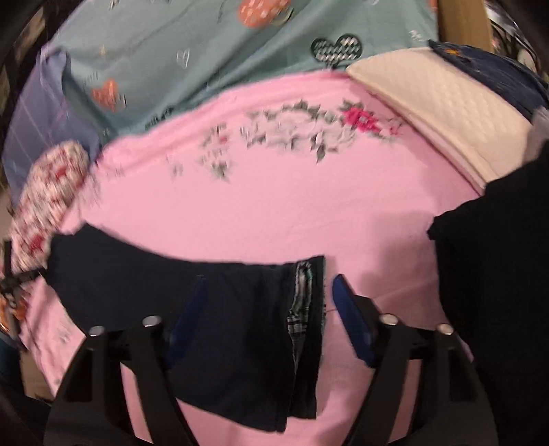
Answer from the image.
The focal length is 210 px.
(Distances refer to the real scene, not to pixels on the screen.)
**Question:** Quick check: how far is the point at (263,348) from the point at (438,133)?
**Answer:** About 33.5 cm

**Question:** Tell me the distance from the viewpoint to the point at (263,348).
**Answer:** About 14.4 cm

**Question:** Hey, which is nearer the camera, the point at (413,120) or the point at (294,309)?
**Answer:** The point at (294,309)

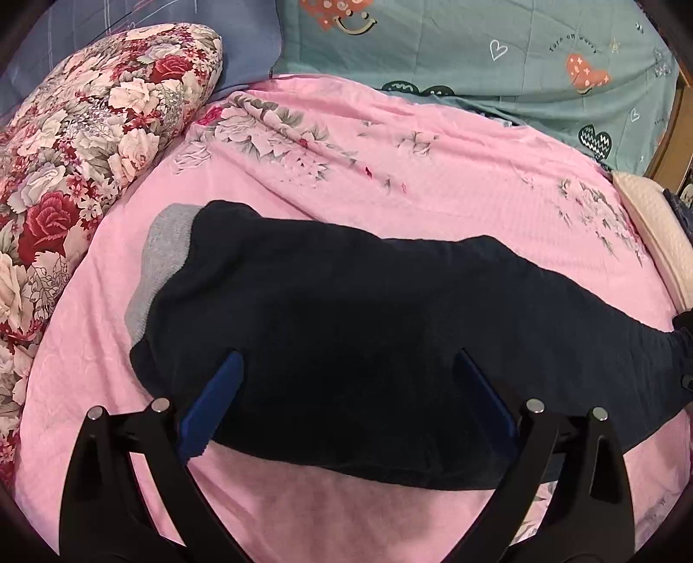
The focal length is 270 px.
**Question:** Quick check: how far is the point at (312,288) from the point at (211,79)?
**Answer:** About 42.3 cm

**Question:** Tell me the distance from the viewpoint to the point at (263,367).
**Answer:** About 11.2 cm

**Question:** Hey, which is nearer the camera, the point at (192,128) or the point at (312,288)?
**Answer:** The point at (312,288)

